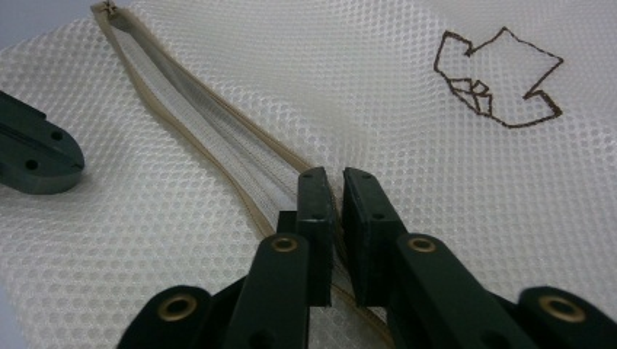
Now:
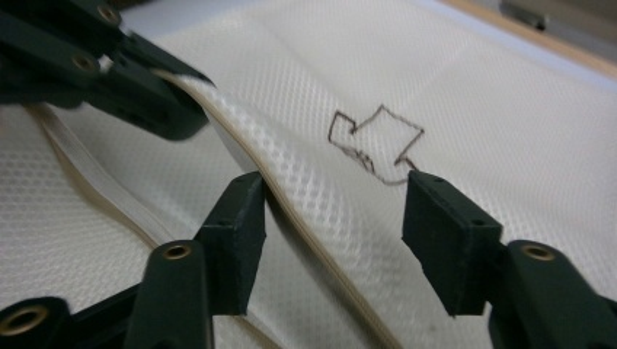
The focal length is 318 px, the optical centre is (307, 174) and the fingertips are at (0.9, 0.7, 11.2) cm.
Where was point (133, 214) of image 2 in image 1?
[211, 147]
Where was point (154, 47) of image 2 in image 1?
out of view
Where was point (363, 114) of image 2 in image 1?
[480, 34]
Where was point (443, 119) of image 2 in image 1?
[588, 47]
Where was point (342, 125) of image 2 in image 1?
[454, 47]
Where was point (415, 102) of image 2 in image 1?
[550, 25]
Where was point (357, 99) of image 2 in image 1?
[472, 18]
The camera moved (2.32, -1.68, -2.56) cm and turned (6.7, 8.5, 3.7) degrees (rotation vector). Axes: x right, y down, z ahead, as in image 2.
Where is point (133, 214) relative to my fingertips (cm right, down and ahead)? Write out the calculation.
Match in image 1: (211, 147)
Lens distortion: small
Corrected for the turn = (211, 147) rotated by (-6.7, -8.5, -3.7) degrees = (157, 192)
Disparity in x = 157 - 133 = 24 px
Pixels from centre = 157 - 307 = -150 px
Depth = (focal length · move right - pixels from centre · move ahead) / disparity = (318 · 2.32 - (-150) · (-2.56)) / 24 = (737.76 - 384) / 24 = 353.76 / 24 = 14.7 cm
Right of the camera = (x - centre x) · depth / focal length = (133 - 307) · 14.7 / 318 = -8.0 cm
Down from the camera = (y - centre y) · depth / focal length = (214 - 174) · 14.7 / 318 = 1.8 cm
Offset = (right, down, depth) - fingertips = (-8.0, 1.8, 14.7) - (0.9, 0.7, 11.2) = (-8.9, 1.1, 3.5) cm
Between the fingers? no
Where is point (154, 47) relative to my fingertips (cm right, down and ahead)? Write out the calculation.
Match in image 1: out of view, so can't triangulate
Depth by eye ≈ 9.8 cm
Right of the camera = (x - centre x) · depth / focal length = (154 - 307) · 9.8 / 318 = -4.7 cm
Down from the camera = (y - centre y) · depth / focal length = (47 - 174) · 9.8 / 318 = -3.9 cm
Offset = (right, down, depth) - fingertips = (-4.7, -3.9, 9.8) - (0.9, 0.7, 11.2) = (-5.6, -4.6, -1.4) cm
Between the fingers? no
